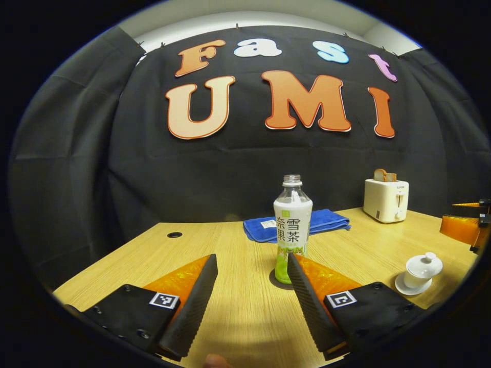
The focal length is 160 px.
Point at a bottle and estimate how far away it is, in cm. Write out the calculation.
Position in the image: (292, 203)
Endpoints: (276, 229), (309, 229)
Apparent size = 309 - 276 = 33 px
True size ~ 5.0 cm
Distance = focal length * true size / apparent size = 160 * 5.0 / 33 = 24.2 cm
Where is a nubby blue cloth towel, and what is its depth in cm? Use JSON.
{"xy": [326, 221], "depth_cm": 50.7}
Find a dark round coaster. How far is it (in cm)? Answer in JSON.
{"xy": [288, 286], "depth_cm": 24.1}
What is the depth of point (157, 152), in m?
0.661
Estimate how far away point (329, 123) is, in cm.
58.2
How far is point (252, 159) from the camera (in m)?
0.638
